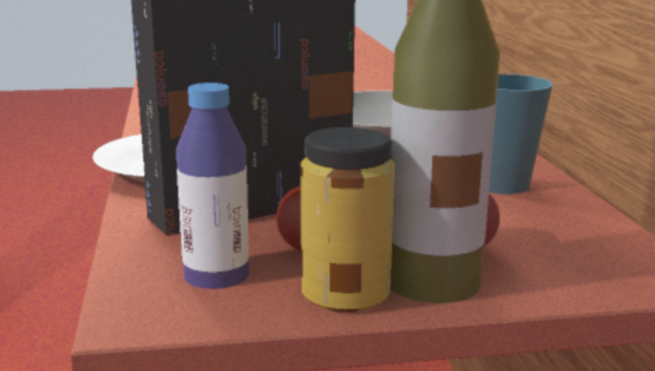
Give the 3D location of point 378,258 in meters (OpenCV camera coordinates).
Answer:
(0.037, 0.053, 0.599)

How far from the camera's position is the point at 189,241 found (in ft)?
2.098

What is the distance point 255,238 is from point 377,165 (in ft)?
0.670

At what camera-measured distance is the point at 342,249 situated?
1.928 ft

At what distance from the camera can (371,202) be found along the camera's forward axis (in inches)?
22.84

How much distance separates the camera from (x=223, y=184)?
620 millimetres

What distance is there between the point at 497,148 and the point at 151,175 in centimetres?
34.9

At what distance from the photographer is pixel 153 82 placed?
27.91 inches

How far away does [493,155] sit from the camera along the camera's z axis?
851mm

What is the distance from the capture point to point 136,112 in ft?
3.897

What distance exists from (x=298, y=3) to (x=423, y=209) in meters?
0.254

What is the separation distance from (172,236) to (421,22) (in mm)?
313

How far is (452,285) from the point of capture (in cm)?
62.2

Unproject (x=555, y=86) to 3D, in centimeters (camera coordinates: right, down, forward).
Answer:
(38.8, -16.8, 140.8)
